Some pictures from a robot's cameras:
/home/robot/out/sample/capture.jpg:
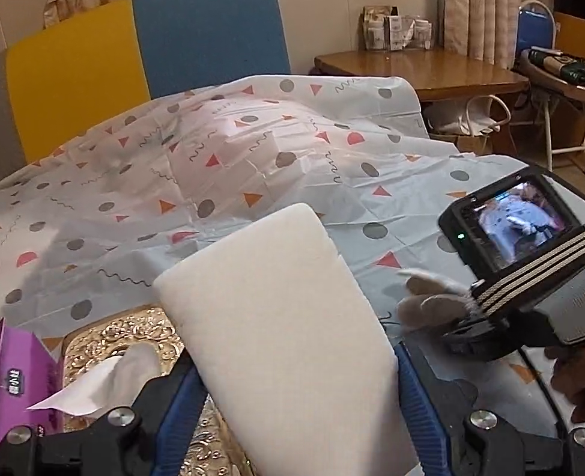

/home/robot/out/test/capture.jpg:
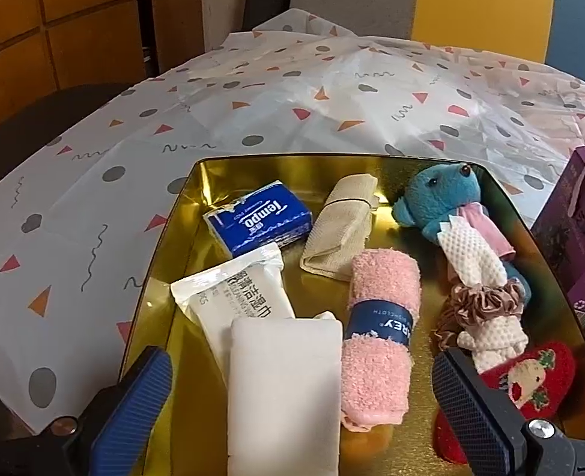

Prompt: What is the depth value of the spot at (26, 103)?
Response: Roughly 73.1 cm.

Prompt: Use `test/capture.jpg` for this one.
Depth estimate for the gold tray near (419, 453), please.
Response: Roughly 18.0 cm.

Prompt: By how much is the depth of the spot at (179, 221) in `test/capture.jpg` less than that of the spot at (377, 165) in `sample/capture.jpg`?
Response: 29.1 cm.

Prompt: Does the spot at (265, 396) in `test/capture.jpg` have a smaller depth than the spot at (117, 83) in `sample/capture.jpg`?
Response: Yes.

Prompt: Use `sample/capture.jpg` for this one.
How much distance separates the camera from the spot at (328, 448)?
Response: Roughly 9.6 cm.

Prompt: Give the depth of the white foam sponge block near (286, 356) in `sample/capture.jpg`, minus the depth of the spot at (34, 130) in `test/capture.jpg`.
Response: -45.0 cm.

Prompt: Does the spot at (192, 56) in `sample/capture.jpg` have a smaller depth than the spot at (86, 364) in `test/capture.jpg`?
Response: No.

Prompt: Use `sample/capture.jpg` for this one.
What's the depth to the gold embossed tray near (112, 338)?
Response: Roughly 22.7 cm.

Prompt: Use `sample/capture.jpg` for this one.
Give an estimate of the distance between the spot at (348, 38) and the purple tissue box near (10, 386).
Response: Roughly 139.5 cm.

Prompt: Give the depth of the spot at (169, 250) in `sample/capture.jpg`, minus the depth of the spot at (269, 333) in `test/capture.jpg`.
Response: 27.8 cm.

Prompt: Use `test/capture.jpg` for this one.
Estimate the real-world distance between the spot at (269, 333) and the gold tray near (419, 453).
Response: Roughly 11.6 cm.

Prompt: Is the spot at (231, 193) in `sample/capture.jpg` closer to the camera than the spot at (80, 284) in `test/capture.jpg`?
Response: No.

